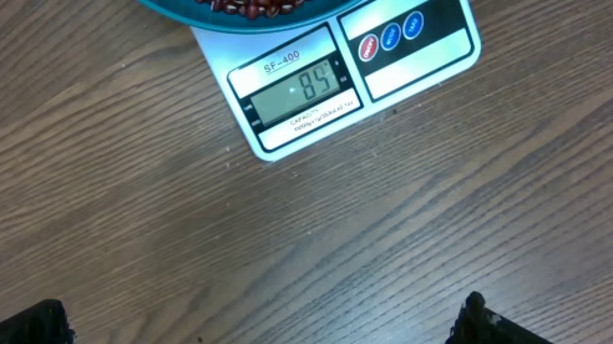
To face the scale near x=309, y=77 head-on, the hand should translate one inch right and one inch up.
